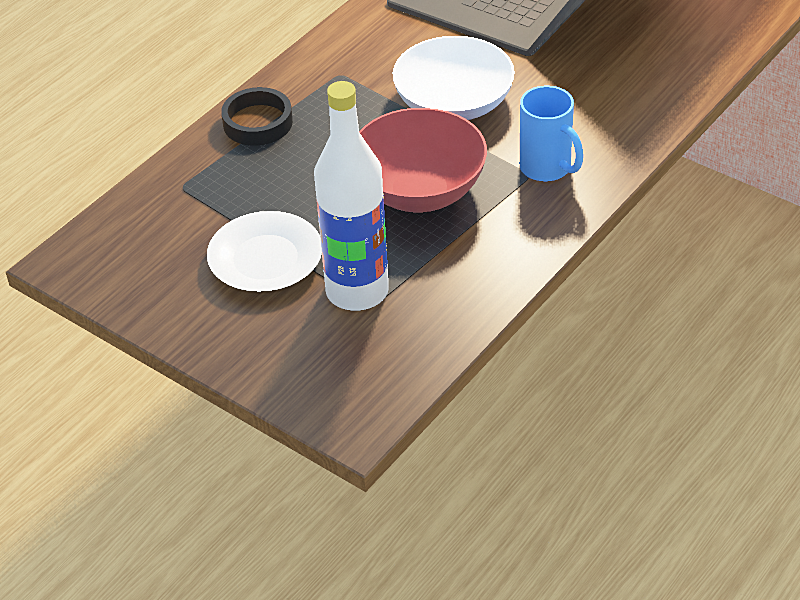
**Question:** what depth is the mug located at 548,134 at
(A) 207 centimeters
(B) 137 centimeters
(C) 312 centimeters
(D) 91 centimeters
**Answer:** (A)

**Question:** what depth is the bowl located at 425,157 at
(A) 110 centimeters
(B) 215 centimeters
**Answer:** (B)

**Question:** what depth is the point at 452,165 at
(A) 64 centimeters
(B) 213 centimeters
(C) 117 centimeters
**Answer:** (B)

**Question:** what depth is the plate located at 264,251 at
(A) 108 centimeters
(B) 204 centimeters
**Answer:** (B)

**Question:** what depth is the point at 417,147 at
(A) 215 centimeters
(B) 103 centimeters
(C) 446 centimeters
(D) 50 centimeters
**Answer:** (A)

**Question:** what depth is the point at 523,37 at
(A) 498 centimeters
(B) 232 centimeters
**Answer:** (B)

**Question:** So how far away from us is the point at 298,163 in this picture?
(A) 216 centimeters
(B) 740 centimeters
(C) 400 centimeters
**Answer:** (A)

